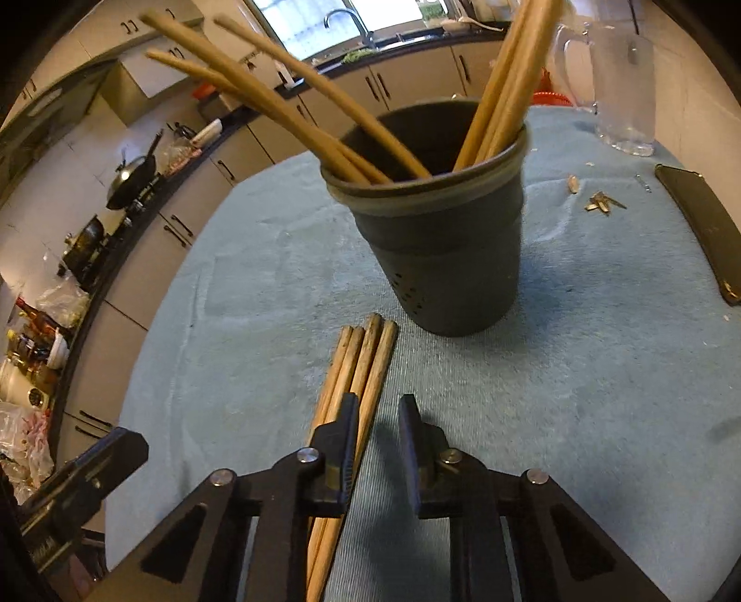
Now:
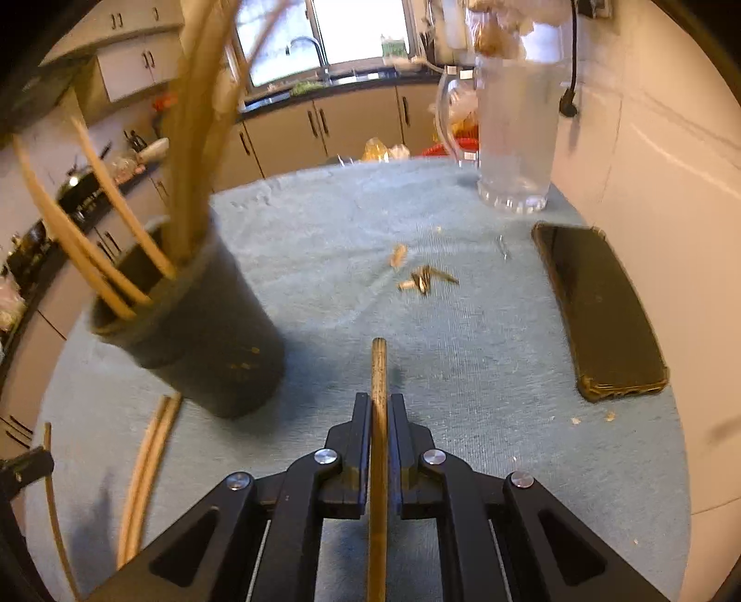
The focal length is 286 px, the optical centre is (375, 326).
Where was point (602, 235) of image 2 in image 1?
[702, 179]
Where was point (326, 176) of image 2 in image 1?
hidden
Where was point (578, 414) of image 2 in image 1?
[726, 313]
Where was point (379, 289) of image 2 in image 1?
[571, 209]
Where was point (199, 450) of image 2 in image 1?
[433, 379]
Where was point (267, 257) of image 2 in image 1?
hidden
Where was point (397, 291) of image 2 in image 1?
[585, 212]
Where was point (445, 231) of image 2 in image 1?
[596, 166]
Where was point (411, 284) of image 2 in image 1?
[594, 206]
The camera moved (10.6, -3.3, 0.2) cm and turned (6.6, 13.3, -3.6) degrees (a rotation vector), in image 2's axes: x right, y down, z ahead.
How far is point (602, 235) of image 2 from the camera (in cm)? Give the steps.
Match in image 1: (702, 179)
Lens distortion: too large to triangulate
Depth by eye: about 19.5 cm
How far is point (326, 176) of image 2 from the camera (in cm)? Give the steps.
Match in image 1: hidden, so can't triangulate
Depth by eye: about 34.0 cm
